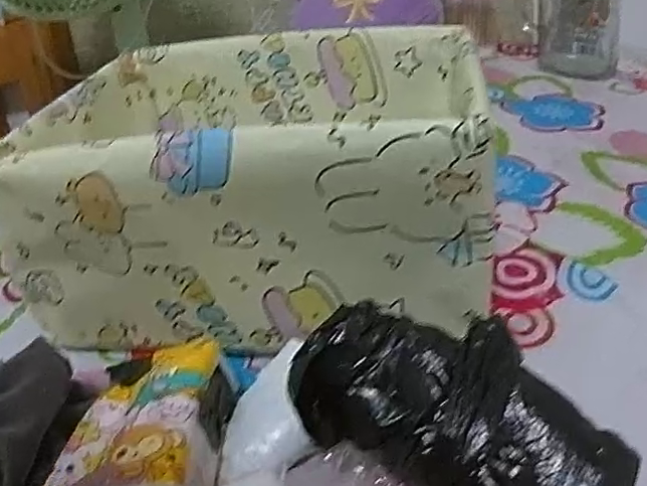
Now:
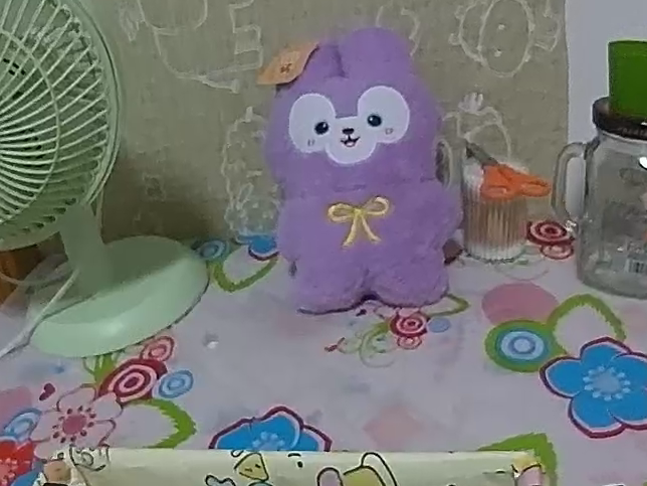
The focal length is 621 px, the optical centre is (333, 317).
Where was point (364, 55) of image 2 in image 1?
out of view
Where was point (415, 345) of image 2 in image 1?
hidden
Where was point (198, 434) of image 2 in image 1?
hidden
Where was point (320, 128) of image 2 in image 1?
out of view
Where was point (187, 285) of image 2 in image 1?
hidden
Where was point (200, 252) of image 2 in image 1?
hidden
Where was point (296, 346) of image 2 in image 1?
hidden
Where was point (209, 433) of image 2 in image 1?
hidden
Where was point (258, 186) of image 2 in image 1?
[277, 11]
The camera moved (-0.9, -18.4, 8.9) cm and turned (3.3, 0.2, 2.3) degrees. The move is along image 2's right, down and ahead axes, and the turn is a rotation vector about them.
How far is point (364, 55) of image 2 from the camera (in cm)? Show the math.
Same point in image 1: out of view, so can't triangulate
Estimated depth ≈ 45.6 cm
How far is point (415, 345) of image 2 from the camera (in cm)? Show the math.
Same point in image 1: hidden, so can't triangulate
Estimated depth ≈ 42.5 cm
